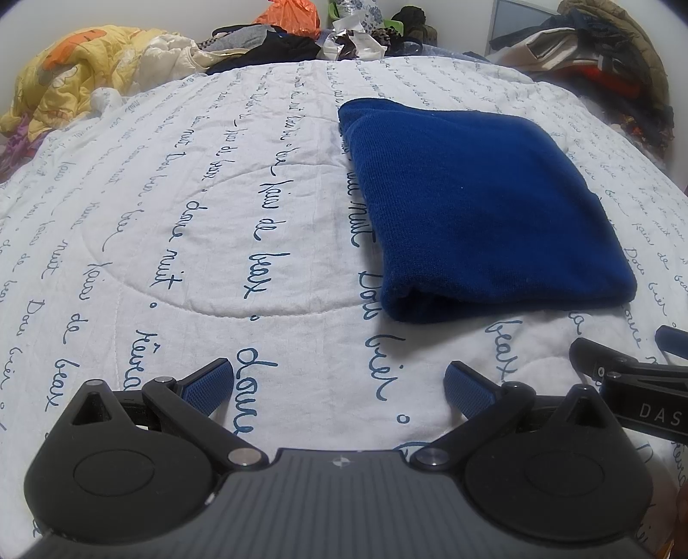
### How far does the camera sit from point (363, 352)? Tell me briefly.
From the lens, point (363, 352) is about 15.6 cm away.

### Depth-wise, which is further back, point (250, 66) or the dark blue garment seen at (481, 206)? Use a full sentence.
Of point (250, 66) and the dark blue garment seen at (481, 206), the camera is farther from point (250, 66).

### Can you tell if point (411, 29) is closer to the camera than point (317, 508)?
no

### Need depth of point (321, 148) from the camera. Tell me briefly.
The z-distance from the camera to point (321, 148) is 29.0 cm.

